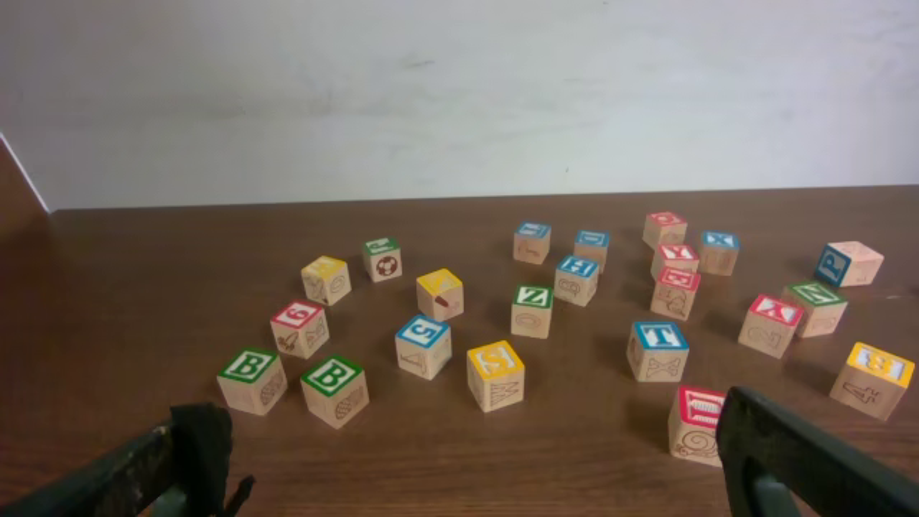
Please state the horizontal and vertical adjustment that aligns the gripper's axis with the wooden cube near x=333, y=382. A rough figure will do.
8 cm to the left, 13 cm down

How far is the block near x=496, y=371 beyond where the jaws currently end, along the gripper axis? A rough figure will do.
17 cm

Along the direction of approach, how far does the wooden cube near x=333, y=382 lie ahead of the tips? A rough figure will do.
16 cm

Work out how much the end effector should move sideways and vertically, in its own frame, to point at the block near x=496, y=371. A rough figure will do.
2 cm to the right, 12 cm down

